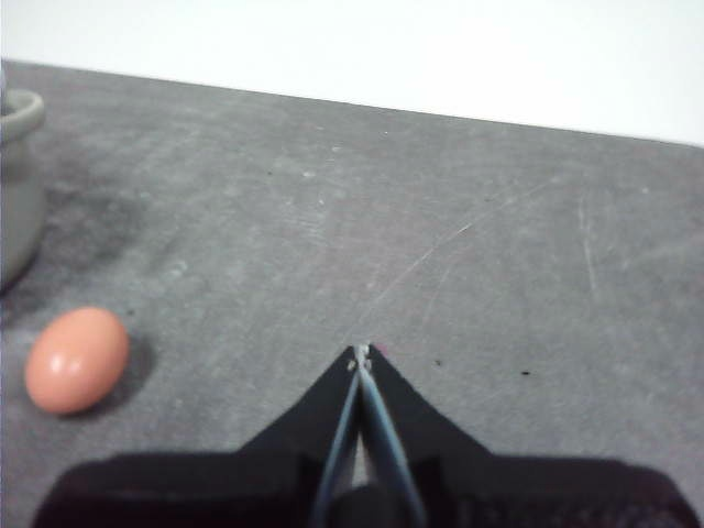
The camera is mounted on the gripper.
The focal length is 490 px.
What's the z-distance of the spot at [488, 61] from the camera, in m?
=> 0.697 m
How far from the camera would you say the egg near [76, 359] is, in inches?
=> 9.4 in
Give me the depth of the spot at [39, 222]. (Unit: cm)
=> 32.8 cm
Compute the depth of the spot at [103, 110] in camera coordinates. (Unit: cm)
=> 61.5 cm
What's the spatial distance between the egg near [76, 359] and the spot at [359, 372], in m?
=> 0.187 m
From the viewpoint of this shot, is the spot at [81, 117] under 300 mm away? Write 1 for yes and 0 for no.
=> 0
